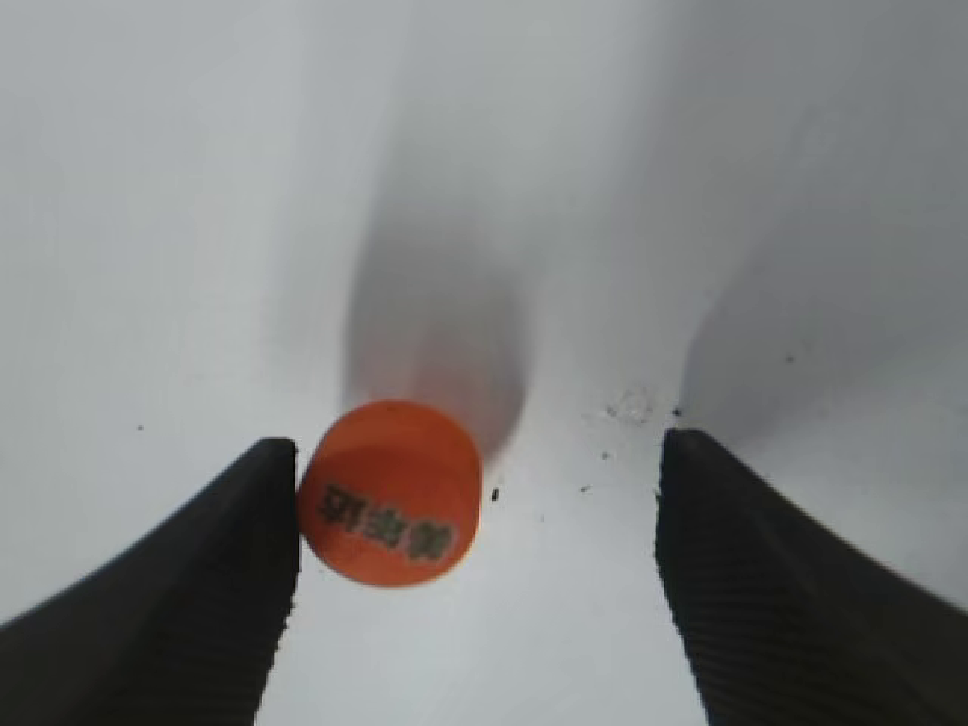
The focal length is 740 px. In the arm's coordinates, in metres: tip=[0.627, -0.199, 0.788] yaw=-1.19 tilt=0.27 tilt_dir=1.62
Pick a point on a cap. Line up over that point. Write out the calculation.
Cap: pixel (390, 489)
Going straight down, the gripper lands at: (480, 492)
Offset right in the image ~ -0.008 m
Offset up in the image ~ 0.012 m
Image right, in the arm's axes = (cos(yaw), sin(yaw)) = (cos(-1.19), sin(-1.19)) = (0.372, -0.928)
Image up, in the arm's axes = (-sin(yaw), cos(yaw)) = (0.928, 0.372)
Move = offset right * image right + offset up * image up = -0.008 * (0.372, -0.928) + 0.012 * (0.928, 0.372) = (0.008, 0.012) m
New position = tip + move = (0.627, -0.199) + (0.008, 0.012) = (0.635, -0.187) m
Length of the move = sqrt(0.008**2 + 0.012**2) = 0.014 m
Already lined up (within 0.02 m)? 0.014 < 0.02, so yes
